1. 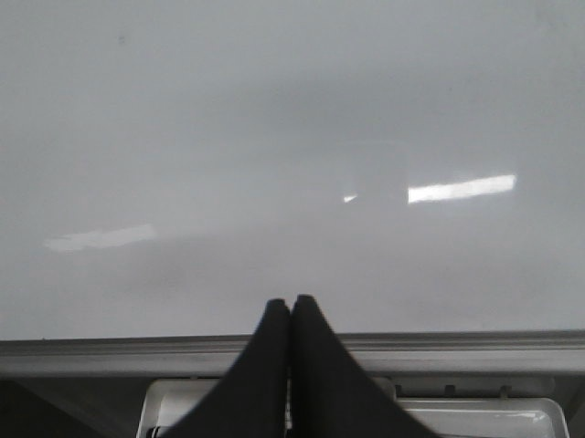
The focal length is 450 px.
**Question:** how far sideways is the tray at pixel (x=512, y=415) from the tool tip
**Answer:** 6.2 inches right

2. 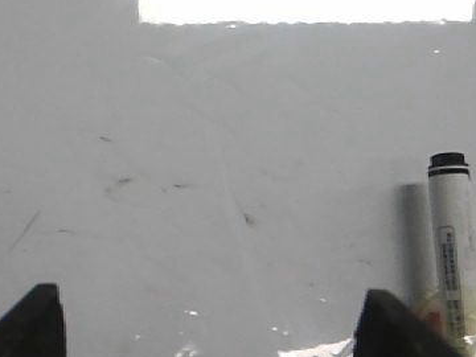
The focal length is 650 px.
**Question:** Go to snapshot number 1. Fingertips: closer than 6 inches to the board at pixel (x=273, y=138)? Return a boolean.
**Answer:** true

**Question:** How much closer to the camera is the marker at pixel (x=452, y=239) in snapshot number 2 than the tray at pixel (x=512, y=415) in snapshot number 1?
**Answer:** 3.0 inches

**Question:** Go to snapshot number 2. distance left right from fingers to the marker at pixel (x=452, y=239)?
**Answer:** 3.6 inches right

